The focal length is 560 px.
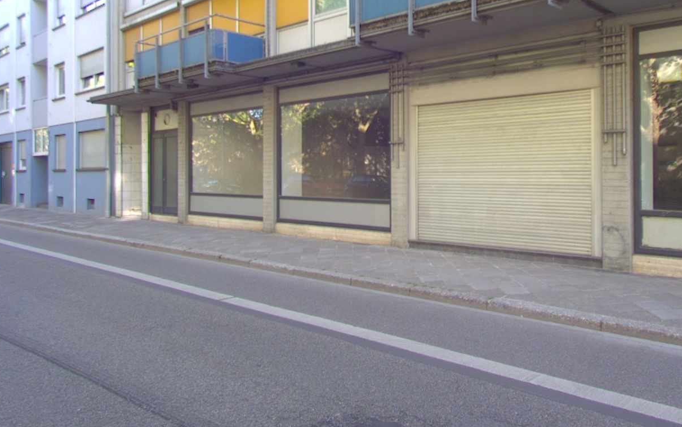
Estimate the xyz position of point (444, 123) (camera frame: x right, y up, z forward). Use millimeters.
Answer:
(1851, 1545, 9799)

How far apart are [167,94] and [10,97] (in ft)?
52.3

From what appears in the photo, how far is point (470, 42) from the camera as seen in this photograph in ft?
30.1

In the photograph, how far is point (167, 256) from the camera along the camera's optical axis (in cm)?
1153

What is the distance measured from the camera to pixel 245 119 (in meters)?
16.2

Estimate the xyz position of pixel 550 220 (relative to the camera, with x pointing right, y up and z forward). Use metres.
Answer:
(3.24, -0.10, 8.50)

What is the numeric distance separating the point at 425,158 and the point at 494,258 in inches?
85.2

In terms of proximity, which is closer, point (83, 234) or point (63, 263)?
point (63, 263)

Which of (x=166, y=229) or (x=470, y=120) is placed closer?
(x=470, y=120)

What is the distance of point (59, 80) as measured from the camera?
916 inches

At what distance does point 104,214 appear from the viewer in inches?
775

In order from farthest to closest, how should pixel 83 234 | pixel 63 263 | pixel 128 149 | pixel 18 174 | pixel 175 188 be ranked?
1. pixel 18 174
2. pixel 128 149
3. pixel 175 188
4. pixel 83 234
5. pixel 63 263

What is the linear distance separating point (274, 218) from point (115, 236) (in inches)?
170

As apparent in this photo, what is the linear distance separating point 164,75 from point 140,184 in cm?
639

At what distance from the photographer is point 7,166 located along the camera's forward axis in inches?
1146

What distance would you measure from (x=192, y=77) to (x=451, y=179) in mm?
6769

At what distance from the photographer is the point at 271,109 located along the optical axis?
517 inches

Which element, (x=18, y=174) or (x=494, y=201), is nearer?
(x=494, y=201)

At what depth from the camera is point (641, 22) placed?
23.9 feet

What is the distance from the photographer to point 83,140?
21.4 metres

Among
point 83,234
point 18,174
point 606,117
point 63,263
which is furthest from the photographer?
point 18,174

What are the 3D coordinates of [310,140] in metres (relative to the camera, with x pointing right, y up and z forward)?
(-1.02, 2.43, 19.21)

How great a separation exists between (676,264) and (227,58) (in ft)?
31.4
